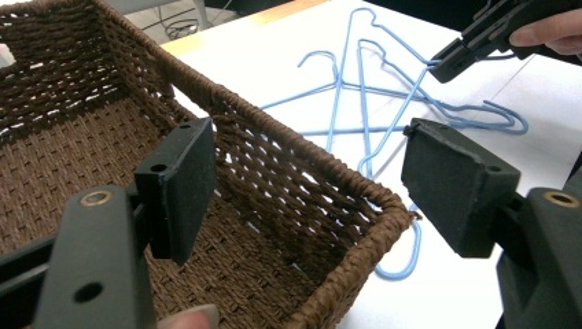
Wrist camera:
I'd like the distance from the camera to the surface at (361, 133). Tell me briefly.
0.341 m.
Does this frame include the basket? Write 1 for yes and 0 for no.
1
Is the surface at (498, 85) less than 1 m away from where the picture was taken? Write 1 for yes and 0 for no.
1
